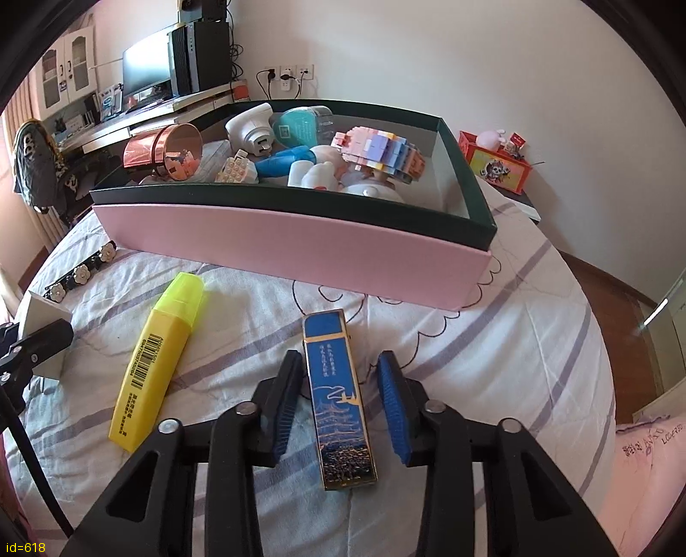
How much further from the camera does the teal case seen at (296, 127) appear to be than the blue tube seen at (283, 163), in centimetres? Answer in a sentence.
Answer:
The range offset of the teal case seen at (296, 127) beyond the blue tube seen at (283, 163) is 8.3 cm.
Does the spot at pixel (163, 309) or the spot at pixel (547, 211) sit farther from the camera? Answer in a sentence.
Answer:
Comparing how far the spot at pixel (163, 309) and the spot at pixel (547, 211) are from the camera, the farther is the spot at pixel (547, 211).
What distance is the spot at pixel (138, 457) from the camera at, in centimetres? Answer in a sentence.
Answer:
The distance from the camera to the spot at pixel (138, 457) is 4.7 cm.
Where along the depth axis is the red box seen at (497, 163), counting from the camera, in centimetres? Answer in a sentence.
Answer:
The camera sees the red box seen at (497, 163) at a depth of 88.5 cm.
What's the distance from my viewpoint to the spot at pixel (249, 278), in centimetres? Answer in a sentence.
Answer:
The distance from the camera to the spot at pixel (249, 278) is 15.1 cm.
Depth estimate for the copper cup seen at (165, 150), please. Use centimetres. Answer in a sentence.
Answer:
Seen from the camera, the copper cup seen at (165, 150) lies at a depth of 13.3 cm.
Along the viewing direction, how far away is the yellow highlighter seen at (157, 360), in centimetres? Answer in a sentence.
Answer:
The depth of the yellow highlighter seen at (157, 360) is 10.1 cm.
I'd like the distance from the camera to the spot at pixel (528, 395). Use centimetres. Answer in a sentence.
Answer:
The z-distance from the camera to the spot at pixel (528, 395) is 10.7 cm.
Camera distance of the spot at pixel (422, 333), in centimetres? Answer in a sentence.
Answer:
Seen from the camera, the spot at pixel (422, 333) lies at a depth of 13.2 cm.
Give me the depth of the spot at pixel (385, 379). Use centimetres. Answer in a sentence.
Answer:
The spot at pixel (385, 379) has a depth from the camera of 9.9 cm.
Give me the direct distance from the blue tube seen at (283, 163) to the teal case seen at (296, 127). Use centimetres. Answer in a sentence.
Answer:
Measured in 3D, the distance from the blue tube seen at (283, 163) to the teal case seen at (296, 127) is 12.4 cm.
